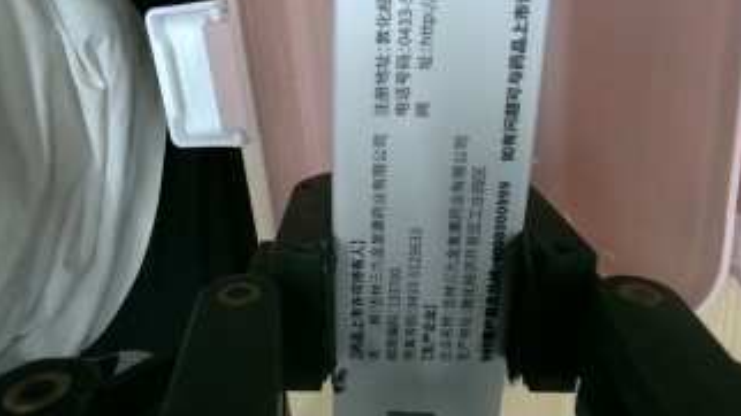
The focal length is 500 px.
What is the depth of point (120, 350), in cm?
40.1
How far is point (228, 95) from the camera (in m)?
0.147
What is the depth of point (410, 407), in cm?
9.1
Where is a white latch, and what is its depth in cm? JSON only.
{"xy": [192, 113], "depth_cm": 17.1}
